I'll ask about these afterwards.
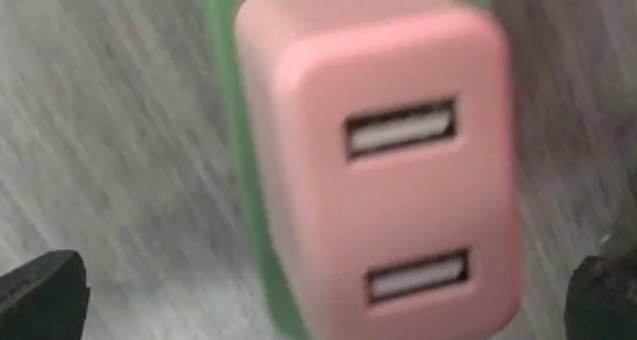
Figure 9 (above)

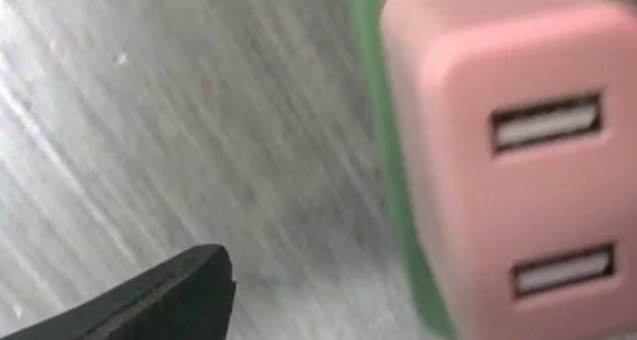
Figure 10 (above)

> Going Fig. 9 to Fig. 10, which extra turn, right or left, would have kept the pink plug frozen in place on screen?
right
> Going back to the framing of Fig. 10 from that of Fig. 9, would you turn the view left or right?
left
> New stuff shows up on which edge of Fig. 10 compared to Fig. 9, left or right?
left
